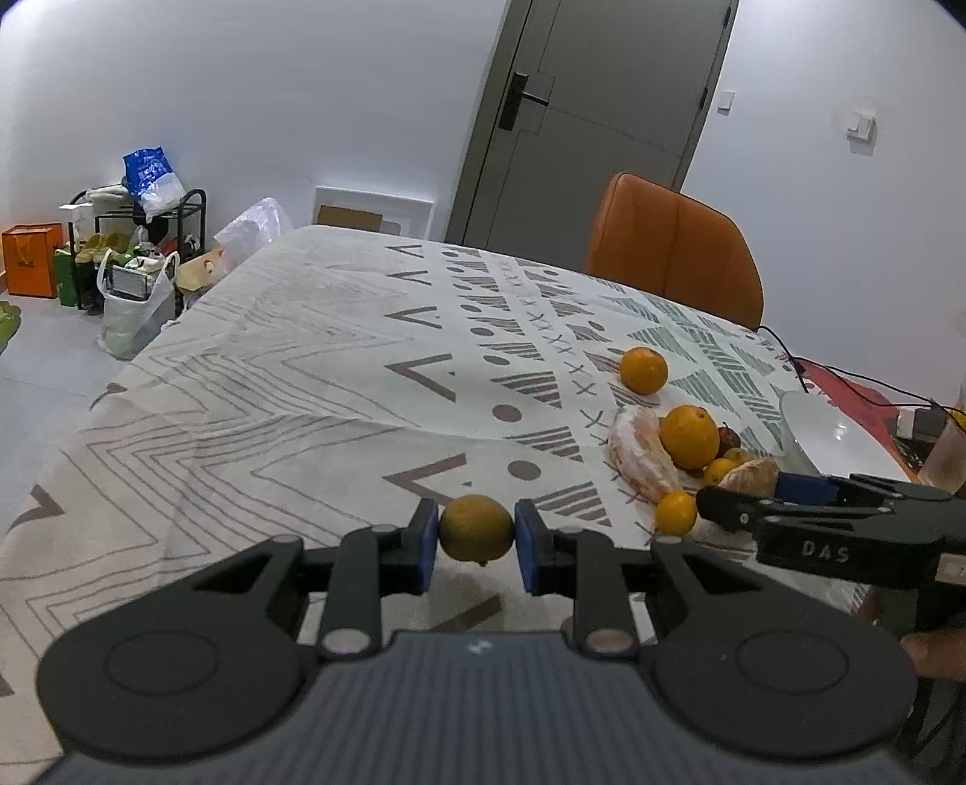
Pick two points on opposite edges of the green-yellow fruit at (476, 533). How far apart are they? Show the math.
Actual span ≈ 2.1 cm
Endpoints: (476, 494), (476, 561)
Span in pixels = 561 − 494 = 67 px
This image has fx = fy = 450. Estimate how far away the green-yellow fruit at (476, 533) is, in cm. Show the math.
Distance = focal length × actual span / span in pixels = 450 × 2.1 / 67 = 14.1 cm
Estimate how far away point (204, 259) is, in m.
1.36
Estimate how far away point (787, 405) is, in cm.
32.5
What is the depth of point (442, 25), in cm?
116.0
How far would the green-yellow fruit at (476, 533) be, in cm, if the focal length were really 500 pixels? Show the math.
Distance = focal length × actual span / span in pixels = 500 × 2.1 / 67 = 15.7 cm
